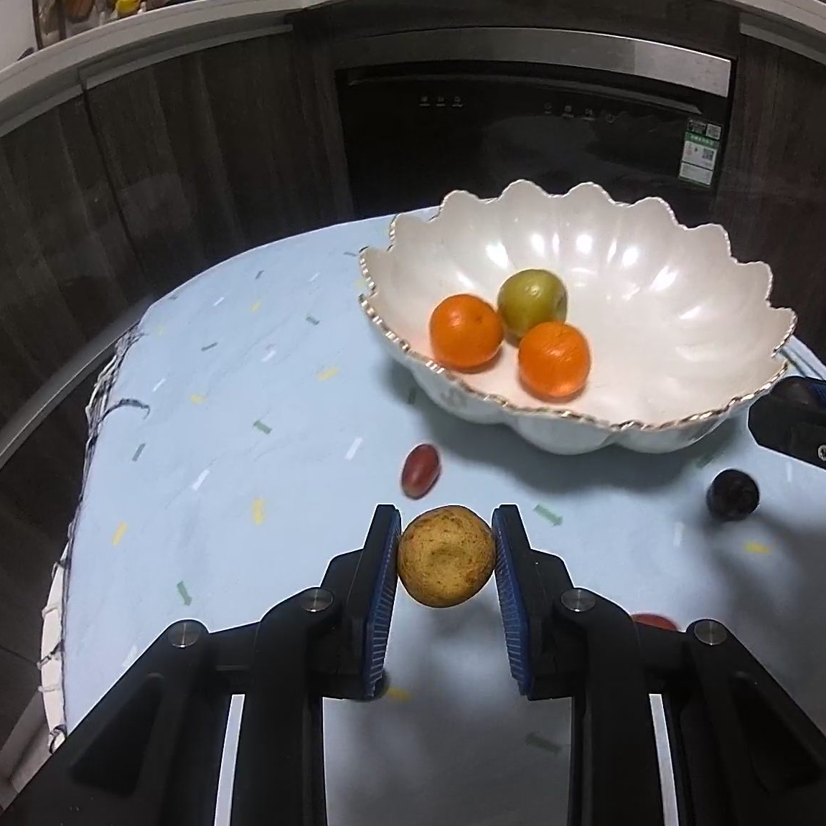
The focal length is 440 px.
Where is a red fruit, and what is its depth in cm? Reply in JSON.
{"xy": [420, 468], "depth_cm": 22.1}
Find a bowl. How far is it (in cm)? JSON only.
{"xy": [681, 320], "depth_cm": 29.3}
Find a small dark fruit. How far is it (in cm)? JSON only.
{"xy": [733, 494], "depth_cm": 18.6}
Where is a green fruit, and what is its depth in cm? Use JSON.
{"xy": [532, 302], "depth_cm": 26.1}
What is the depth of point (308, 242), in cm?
43.7
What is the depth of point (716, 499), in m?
0.191
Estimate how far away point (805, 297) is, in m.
0.418
